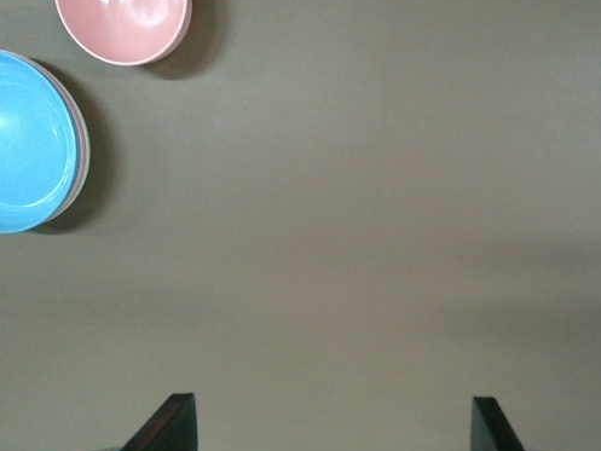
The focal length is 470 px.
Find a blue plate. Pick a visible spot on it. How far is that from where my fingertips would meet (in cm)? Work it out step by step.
Where the fingertips would meet: pixel (338, 408), depth: about 16.4 cm
Blue plate: pixel (21, 139), depth: about 53.7 cm
Ahead = object depth - fingertip depth = 53.7 - 16.4 = 37.3 cm
Right of the fingertips: about -39.3 cm
Down from the fingertips: about -17.3 cm
Distance = sqrt(ahead^2 + right^2 + down^2) = sqrt(37.3^2 + (-39.3)^2 + (-17.3)^2) = 56.9 cm
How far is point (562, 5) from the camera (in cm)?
49.4
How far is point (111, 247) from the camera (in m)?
0.571
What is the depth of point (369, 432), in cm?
60.3
